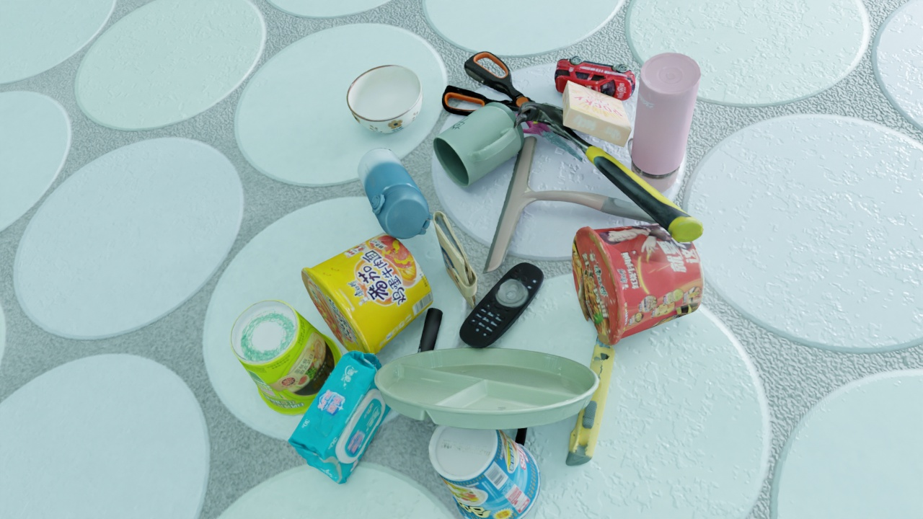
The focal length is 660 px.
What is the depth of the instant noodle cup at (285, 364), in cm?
77.2
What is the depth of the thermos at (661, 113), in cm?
81.6
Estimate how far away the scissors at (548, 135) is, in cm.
93.5
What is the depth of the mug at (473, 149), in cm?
90.5
